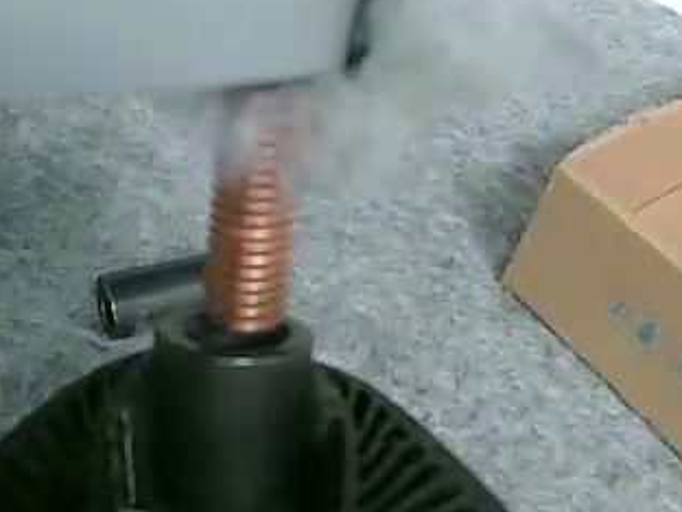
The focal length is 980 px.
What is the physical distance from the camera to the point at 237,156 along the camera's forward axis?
0.341 ft

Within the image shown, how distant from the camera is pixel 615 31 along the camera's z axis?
1.413 ft

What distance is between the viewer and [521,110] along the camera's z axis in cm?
37.5

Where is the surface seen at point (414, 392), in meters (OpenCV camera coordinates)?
(0.020, 0.037, 0.272)

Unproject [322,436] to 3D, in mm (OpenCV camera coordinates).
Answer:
(-2, 21, 114)

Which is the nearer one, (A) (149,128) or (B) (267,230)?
(B) (267,230)

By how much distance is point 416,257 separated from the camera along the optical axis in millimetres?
307

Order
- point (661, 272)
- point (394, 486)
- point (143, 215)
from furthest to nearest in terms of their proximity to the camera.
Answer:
point (143, 215) > point (661, 272) > point (394, 486)

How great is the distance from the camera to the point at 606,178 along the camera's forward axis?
30.3 cm

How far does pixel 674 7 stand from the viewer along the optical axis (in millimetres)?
460

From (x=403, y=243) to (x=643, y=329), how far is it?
2.99 inches

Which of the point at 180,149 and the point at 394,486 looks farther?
the point at 180,149

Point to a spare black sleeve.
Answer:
(151, 298)

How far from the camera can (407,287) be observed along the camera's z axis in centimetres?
29.7

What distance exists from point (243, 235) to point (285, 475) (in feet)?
0.093

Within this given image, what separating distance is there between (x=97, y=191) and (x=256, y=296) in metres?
0.199

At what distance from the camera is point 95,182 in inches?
11.65
